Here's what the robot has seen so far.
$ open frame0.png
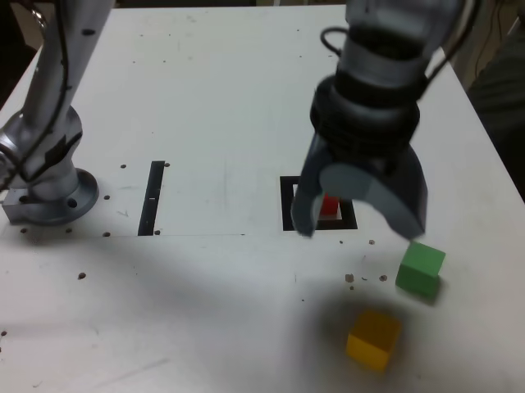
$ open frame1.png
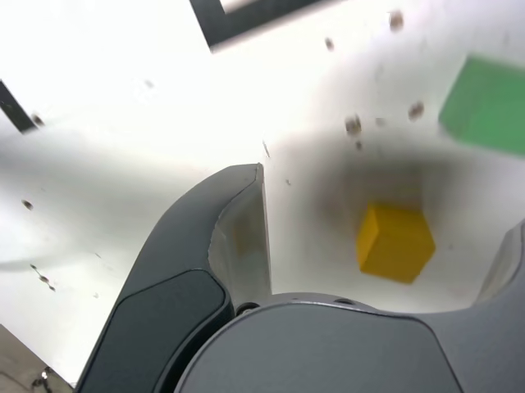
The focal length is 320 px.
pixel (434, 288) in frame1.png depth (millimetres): 285
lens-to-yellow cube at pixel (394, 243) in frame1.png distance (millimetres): 221
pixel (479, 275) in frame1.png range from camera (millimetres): 269
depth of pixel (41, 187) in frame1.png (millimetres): 303
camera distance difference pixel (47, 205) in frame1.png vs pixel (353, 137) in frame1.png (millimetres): 92
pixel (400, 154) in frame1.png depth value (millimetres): 224
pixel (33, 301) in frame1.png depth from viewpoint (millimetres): 421
